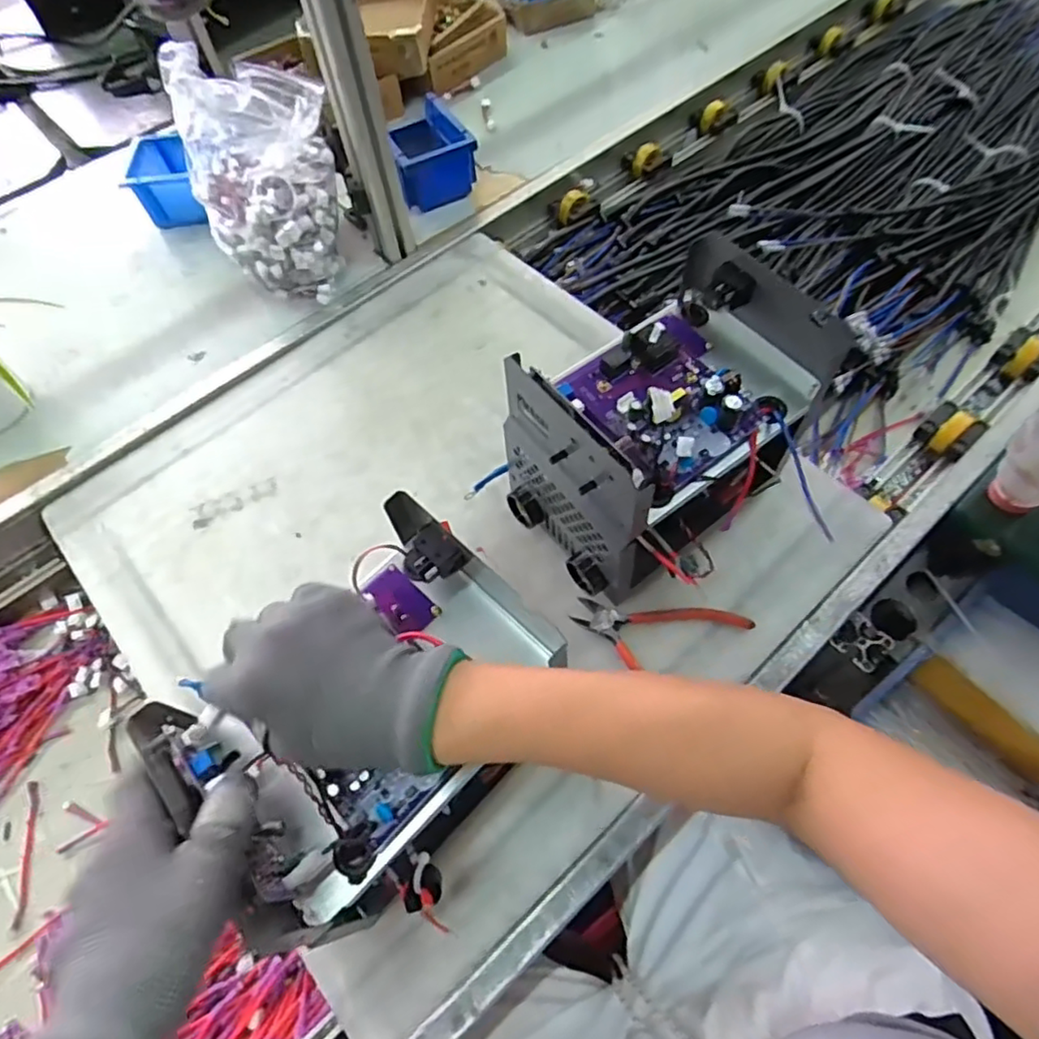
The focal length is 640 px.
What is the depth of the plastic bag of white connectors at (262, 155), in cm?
72.8
